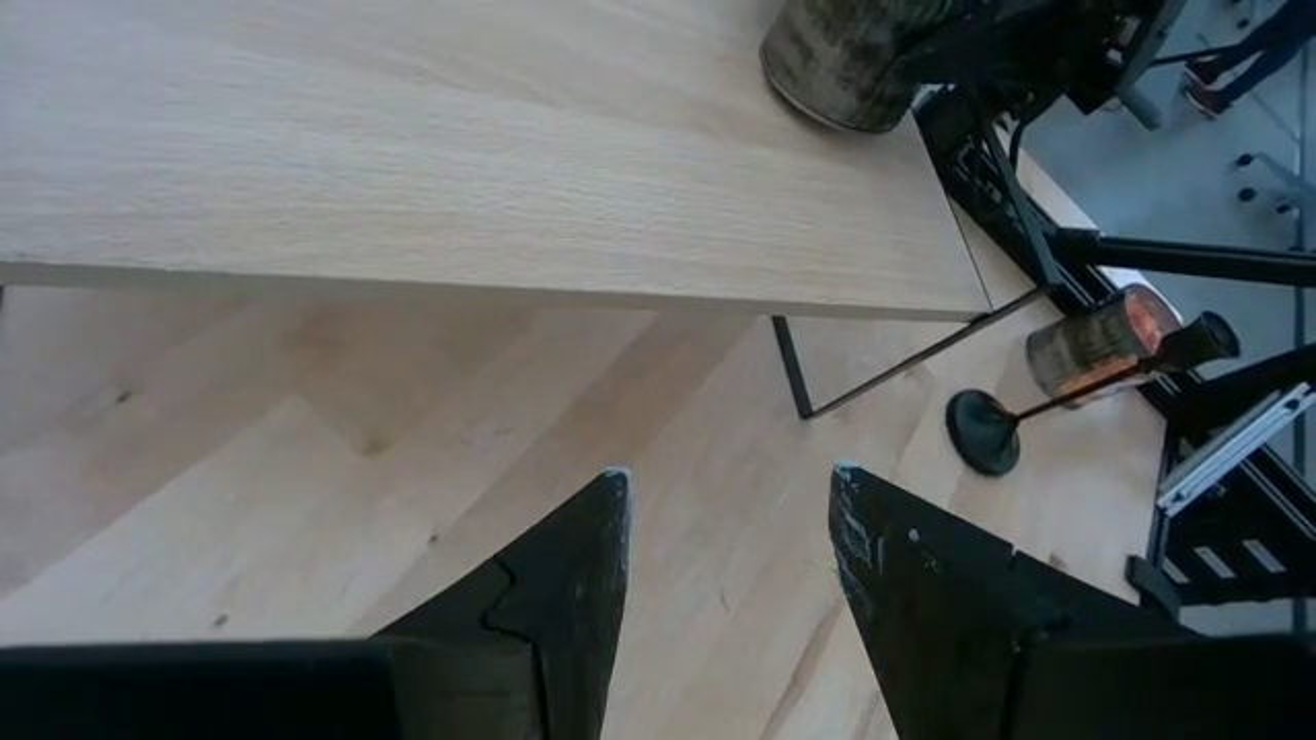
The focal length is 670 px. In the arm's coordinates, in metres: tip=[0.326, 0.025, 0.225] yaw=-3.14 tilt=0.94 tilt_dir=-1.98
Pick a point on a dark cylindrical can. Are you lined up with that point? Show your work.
Dark cylindrical can: pixel (833, 44)
Going straight down, the gripper lands at: (435, 637)
Error right in the image ≈ 0.093 m
Error up in the image ≈ 0.223 m
Image right, in the arm's axes = (cos(yaw), sin(yaw)) = (cos(-3.14), sin(-3.14)) = (-1.000, -0.002)
Image up, in the arm's axes = (-sin(yaw), cos(yaw)) = (0.002, -1.000)
Move = error right × image right + error up × image up = 0.093 × (-1.000, -0.002) + 0.223 × (0.002, -1.000) = (-0.093, -0.223) m
Target = tip + move = (0.326, 0.025) + (-0.093, -0.223) = (0.233, -0.198) m
Length of the move = √((-0.093)² + (-0.223)²) = 0.242 m
Lined up (within 0.02 m)? 0.242 ≥ 0.02, so no
